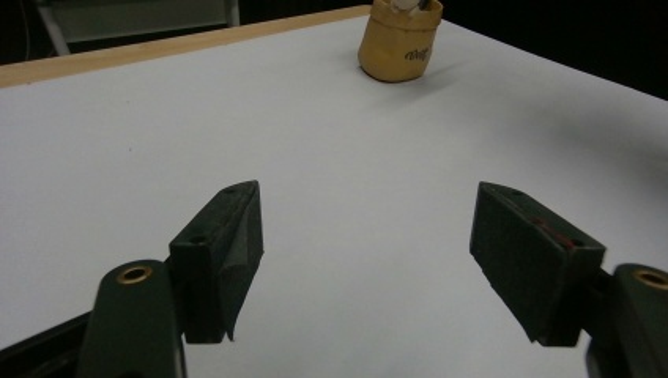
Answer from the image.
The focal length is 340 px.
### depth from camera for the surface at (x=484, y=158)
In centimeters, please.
31.0 cm.

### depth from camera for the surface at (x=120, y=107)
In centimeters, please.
30.0 cm.

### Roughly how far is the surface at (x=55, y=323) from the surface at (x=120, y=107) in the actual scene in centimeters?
20.2 cm.

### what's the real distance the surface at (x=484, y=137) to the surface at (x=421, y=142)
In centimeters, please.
7.0 cm.

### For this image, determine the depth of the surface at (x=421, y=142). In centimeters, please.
31.6 cm.

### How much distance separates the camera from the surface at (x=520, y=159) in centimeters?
31.4 cm.

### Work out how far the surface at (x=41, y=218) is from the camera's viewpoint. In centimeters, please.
20.5 cm.

